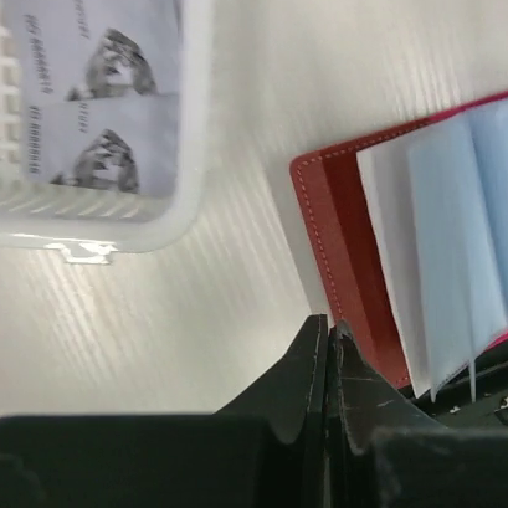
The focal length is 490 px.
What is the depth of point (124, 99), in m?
0.173
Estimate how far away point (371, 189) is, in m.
0.190
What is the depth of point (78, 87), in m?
0.170
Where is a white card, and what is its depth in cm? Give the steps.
Position in the image: (113, 144)
Endpoints: (101, 99), (101, 189)
Apparent size = 189 - 99 = 90 px
Real size ≈ 3.2 cm
Distance from the camera = focal length × real size / apparent size = 490 × 3.2 / 90 = 17.4 cm
